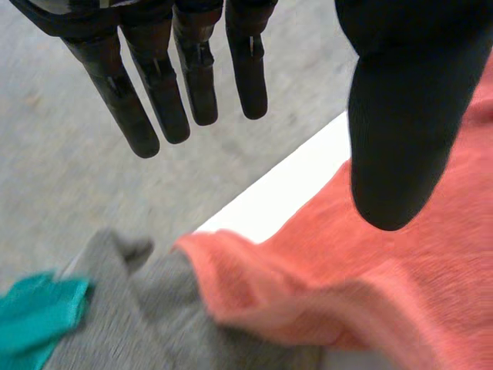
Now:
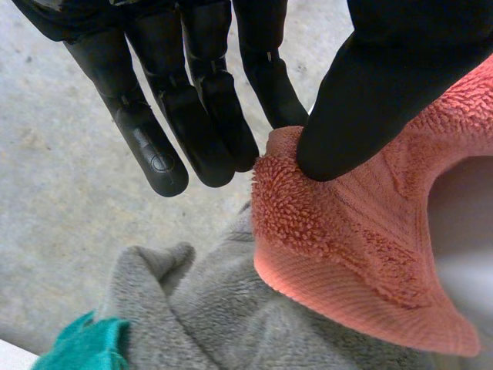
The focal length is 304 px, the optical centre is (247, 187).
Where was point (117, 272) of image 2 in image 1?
[91, 245]
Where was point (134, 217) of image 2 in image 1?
[104, 200]
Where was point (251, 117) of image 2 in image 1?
[237, 145]
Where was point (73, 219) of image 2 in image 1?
[47, 184]
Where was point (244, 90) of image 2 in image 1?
[238, 120]
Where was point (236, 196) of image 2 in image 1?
[201, 209]
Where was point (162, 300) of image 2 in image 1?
[123, 275]
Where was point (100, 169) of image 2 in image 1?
[88, 148]
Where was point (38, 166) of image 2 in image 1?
[31, 127]
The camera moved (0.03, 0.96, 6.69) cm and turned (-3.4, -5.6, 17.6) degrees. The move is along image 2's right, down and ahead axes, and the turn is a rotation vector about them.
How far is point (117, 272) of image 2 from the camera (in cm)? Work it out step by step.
In image 1: (91, 245)
Lens distortion: small
Without the rotation = (91, 245) rotated by (3.4, 5.6, -17.6) degrees = (149, 262)
Disparity in x = 149 - 117 = 32 px
Pixels from centre = 149 - 247 = -98 px
Depth = (focal length * move right - pixels from centre * move ahead) / disparity = (304 * 0.03 - (-98) * 6.69) / 32 = (9.12 - (-655.62)) / 32 = 664.74 / 32 = 20.8 cm
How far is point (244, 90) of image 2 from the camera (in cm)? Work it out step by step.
In image 1: (238, 120)
Lens distortion: small
Without the rotation = (238, 120) rotated by (3.4, 5.6, -17.6) degrees = (244, 103)
Disparity in y = 103 - 90 = 13 px
Pixels from centre = 103 - 187 = -84 px
Depth = (focal length * move down - pixels from centre * move ahead) / disparity = (304 * 0.96 - (-84) * 6.69) / 13 = (291.84 - (-561.96)) / 13 = 853.8 / 13 = 65.7 cm
